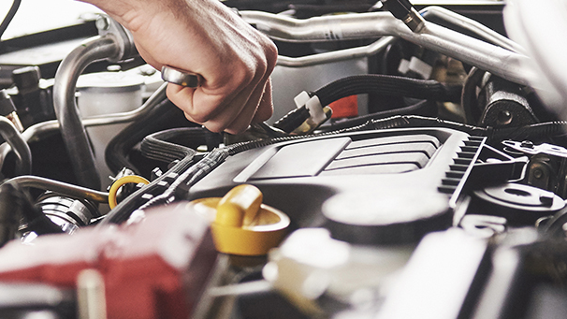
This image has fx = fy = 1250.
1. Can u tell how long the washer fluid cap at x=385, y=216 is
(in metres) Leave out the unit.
0.082
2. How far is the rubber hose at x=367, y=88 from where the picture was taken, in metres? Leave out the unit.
1.214
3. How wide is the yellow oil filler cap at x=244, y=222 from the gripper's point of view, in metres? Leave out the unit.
0.064
